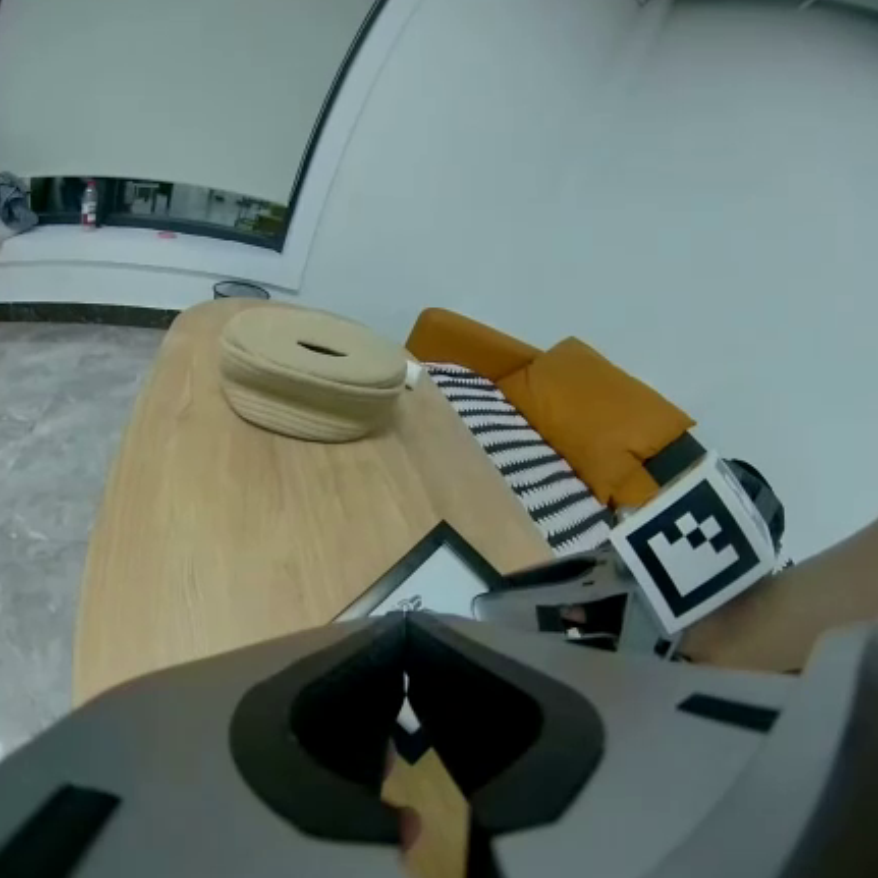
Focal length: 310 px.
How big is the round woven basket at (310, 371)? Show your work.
True span ≈ 19.9 cm
Opposite edges: (221, 346), (393, 403)
Apparent span = √((393 - 221)² + (403 - 346)²) = 181 px
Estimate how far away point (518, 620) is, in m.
0.20
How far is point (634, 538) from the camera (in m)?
0.13
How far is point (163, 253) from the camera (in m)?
0.92
